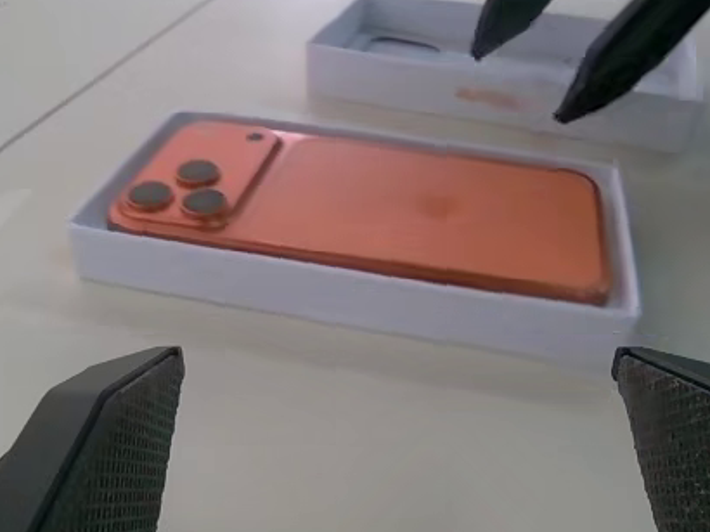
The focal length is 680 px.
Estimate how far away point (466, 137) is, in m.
0.333
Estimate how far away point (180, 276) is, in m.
0.231
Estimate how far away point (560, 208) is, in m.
0.239
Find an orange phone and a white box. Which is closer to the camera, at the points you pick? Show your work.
Orange phone: at (480, 250), depth: about 21.8 cm
White box: at (361, 59), depth: about 34.1 cm
Comparison: 21.8 < 34.1
Closer to the camera: orange phone
